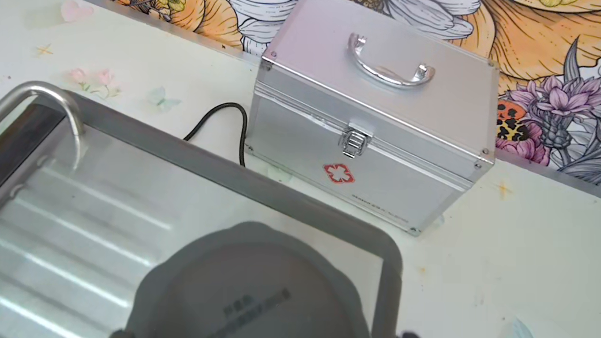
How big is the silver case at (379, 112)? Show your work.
Real size ≈ 25.4 cm
Edge pixels: (263, 55), (489, 167)
Apparent size = √((489 - 263)² + (167 - 55)²) = 252 px
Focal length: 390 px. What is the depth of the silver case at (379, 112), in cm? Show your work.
Depth = focal length · real size / apparent size = 390 · 25.4 / 252 = 39.3 cm
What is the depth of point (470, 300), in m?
0.466
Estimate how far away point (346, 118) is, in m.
0.422
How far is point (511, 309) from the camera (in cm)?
46.9
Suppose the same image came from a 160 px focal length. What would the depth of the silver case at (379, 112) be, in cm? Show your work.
Depth = focal length · real size / apparent size = 160 · 25.4 / 252 = 16.1 cm
